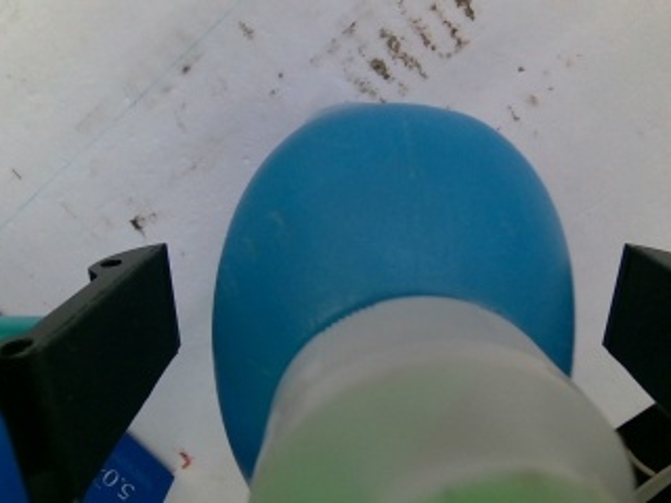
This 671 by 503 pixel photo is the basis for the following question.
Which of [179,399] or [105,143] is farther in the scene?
[179,399]

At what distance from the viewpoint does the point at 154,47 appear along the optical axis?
20.2cm

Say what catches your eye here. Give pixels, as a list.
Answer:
- blue bottle [393,275]

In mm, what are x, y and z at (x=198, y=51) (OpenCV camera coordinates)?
(-61, -89, 202)

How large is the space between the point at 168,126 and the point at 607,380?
0.265 metres

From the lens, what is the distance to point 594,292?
234 millimetres

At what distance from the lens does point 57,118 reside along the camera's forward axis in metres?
0.209

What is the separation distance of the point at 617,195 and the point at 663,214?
0.028 meters

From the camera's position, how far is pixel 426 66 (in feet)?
0.672

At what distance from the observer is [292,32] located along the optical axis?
0.201m

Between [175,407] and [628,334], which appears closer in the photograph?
[628,334]

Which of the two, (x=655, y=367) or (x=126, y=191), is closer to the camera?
(x=655, y=367)

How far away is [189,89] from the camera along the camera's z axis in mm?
206

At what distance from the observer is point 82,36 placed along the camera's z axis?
20.0 centimetres

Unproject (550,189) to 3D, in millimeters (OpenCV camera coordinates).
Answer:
(106, -30, 220)

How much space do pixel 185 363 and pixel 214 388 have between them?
0.021 meters

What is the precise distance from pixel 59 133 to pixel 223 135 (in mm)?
74

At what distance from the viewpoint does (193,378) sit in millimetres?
244
